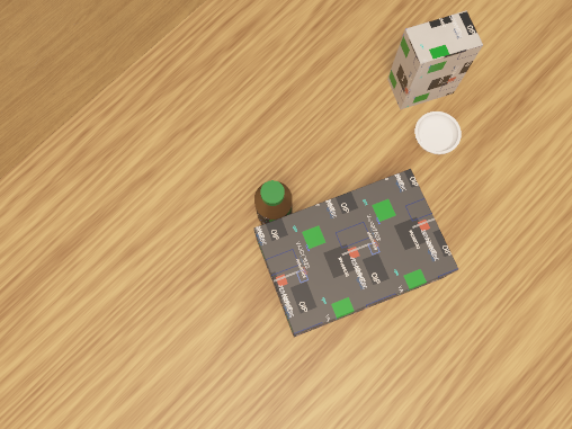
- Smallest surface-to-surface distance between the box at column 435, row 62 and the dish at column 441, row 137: 0.9 inches
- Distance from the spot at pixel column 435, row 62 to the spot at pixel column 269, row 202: 10.9 inches
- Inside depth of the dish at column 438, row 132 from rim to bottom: 0.4 inches
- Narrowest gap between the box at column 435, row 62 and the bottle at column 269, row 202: 8.7 inches
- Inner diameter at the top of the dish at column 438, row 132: 2.3 inches
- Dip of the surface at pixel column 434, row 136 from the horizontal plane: 0 degrees
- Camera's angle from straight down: 14 degrees
